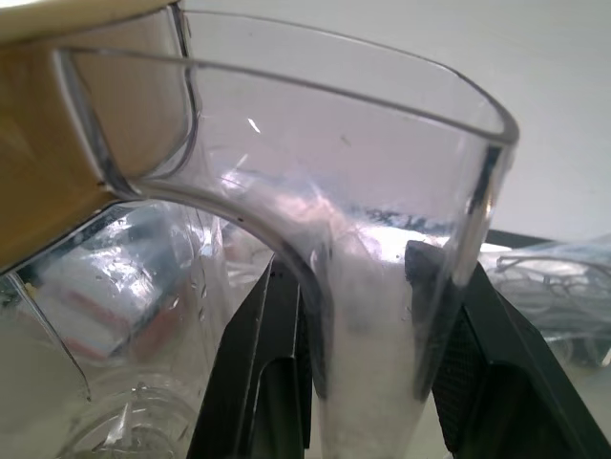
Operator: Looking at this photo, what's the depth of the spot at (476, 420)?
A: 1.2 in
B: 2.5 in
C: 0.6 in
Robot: B
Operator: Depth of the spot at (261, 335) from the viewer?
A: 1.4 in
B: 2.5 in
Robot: B
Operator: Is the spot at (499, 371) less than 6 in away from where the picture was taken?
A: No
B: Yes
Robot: B
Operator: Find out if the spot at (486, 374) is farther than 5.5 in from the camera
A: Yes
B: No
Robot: B
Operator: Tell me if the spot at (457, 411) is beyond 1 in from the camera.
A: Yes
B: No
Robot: A
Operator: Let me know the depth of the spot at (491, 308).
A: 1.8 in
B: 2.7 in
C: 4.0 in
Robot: B
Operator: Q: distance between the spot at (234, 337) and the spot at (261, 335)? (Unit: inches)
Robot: 0.2 in
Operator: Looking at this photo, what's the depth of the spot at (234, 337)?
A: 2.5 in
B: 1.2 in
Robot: A
